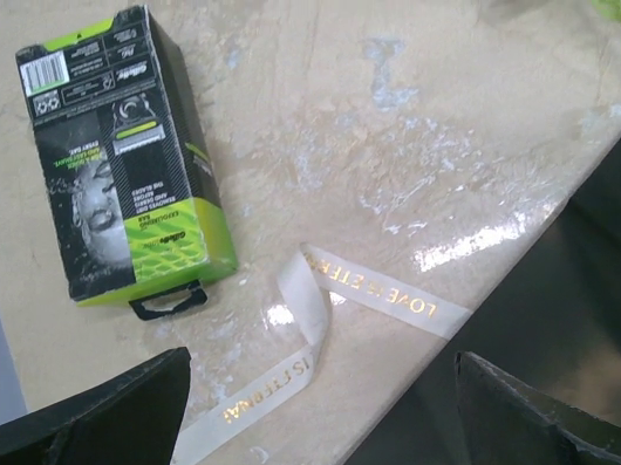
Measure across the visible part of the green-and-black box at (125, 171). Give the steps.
Physical size ≈ 18.3 cm
Endpoints: (89, 27), (157, 293)
Size in pixels = √((157 − 89)² + (293 − 27)²) = 275 px
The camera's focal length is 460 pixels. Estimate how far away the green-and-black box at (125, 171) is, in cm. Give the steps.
Distance from the camera = focal length × physical size / size in pixels = 460 × 18.3 / 275 = 30.6 cm
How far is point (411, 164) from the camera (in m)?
0.33
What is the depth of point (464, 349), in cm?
30.8
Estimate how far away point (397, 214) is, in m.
0.32
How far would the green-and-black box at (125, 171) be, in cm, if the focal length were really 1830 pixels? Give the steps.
Distance from the camera = focal length × physical size / size in pixels = 1830 × 18.3 / 275 = 121.8 cm
